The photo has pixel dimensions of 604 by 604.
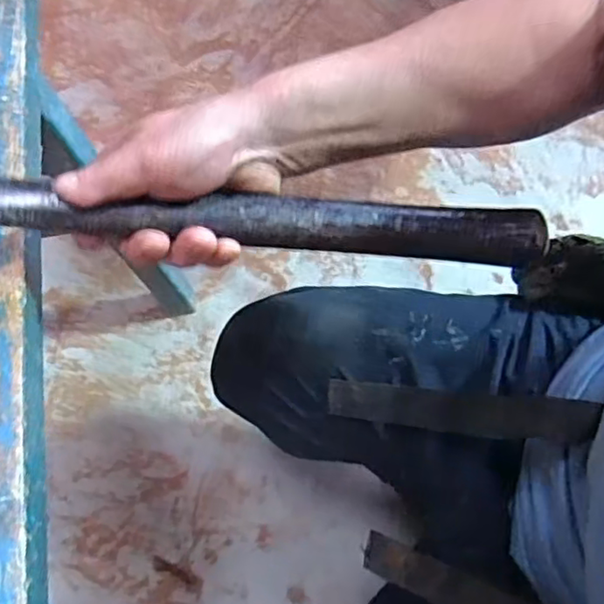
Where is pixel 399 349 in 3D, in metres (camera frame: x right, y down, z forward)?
(0.080, 0.038, 0.540)

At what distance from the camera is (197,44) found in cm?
112.3

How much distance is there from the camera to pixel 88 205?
0.326 meters

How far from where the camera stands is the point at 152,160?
320mm

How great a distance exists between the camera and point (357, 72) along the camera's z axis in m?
0.354

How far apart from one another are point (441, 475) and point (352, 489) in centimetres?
32.5

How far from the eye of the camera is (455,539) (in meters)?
0.483

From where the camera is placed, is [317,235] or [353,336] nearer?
[317,235]

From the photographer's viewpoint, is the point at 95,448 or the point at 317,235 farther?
the point at 95,448

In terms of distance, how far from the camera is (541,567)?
437mm

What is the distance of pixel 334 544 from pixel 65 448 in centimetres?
37.4

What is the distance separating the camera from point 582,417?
393 millimetres

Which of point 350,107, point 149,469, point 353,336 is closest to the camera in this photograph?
point 350,107

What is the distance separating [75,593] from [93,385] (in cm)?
26.1

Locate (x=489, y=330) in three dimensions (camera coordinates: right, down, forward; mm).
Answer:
(155, 22, 540)

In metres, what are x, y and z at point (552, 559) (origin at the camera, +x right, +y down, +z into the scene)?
(0.160, 0.166, 0.427)

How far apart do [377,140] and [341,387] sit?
24.2 centimetres

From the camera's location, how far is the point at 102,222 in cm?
33.8

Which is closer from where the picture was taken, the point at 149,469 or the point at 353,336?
the point at 353,336

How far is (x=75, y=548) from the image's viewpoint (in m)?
0.762

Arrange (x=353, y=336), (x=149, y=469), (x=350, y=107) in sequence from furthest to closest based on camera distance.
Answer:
(x=149, y=469) → (x=353, y=336) → (x=350, y=107)

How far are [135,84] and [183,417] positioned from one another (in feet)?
2.058

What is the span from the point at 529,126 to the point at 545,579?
11.64 inches
